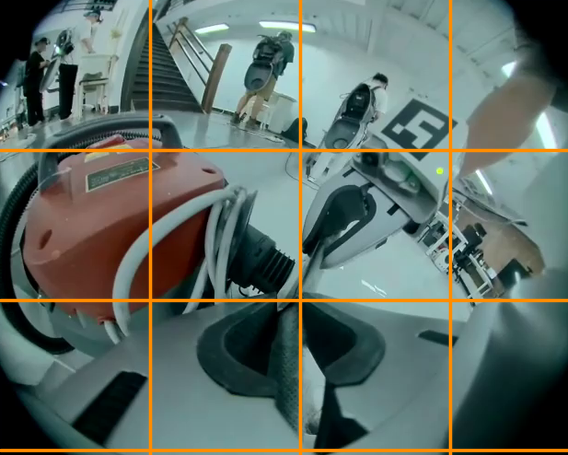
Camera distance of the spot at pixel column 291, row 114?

Approx. 250.1 centimetres.

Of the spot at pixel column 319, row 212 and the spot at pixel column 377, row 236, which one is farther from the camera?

The spot at pixel column 319, row 212.

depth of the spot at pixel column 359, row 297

Approx. 66.9 centimetres.

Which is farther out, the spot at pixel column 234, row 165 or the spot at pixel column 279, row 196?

The spot at pixel column 279, row 196.

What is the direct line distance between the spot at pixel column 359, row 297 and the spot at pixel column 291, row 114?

Approx. 337.4 centimetres.

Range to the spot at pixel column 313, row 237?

Approx. 15.3 centimetres.

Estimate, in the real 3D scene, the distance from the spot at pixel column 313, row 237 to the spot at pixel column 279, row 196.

Approx. 101.3 centimetres.

